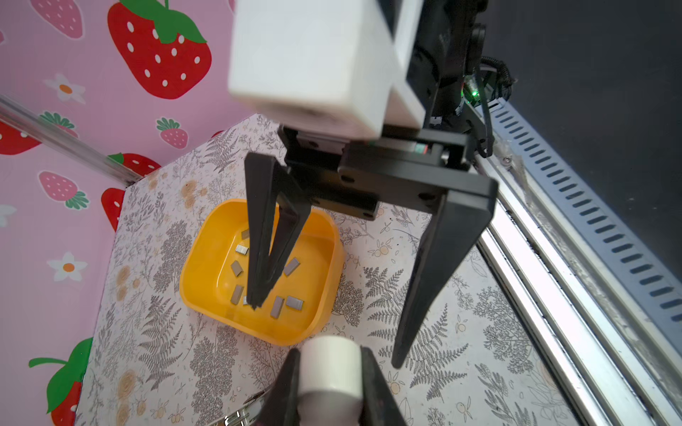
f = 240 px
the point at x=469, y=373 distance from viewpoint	25.6cm
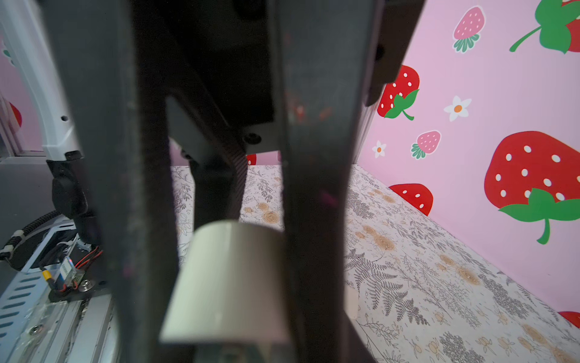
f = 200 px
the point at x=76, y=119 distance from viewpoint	3.3cm
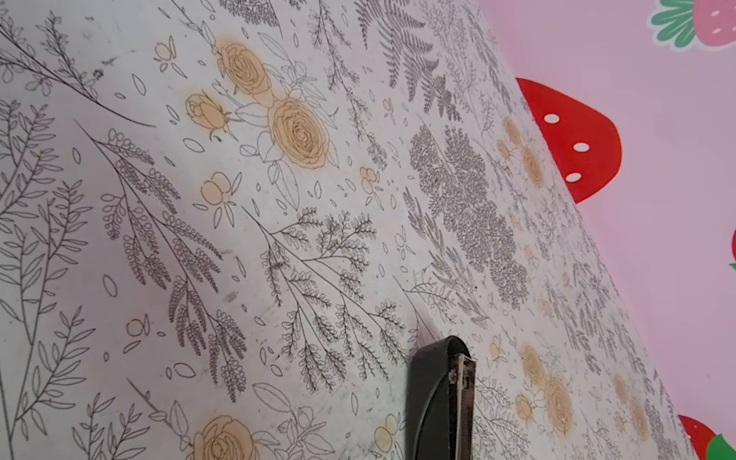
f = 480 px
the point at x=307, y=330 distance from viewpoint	22.3cm
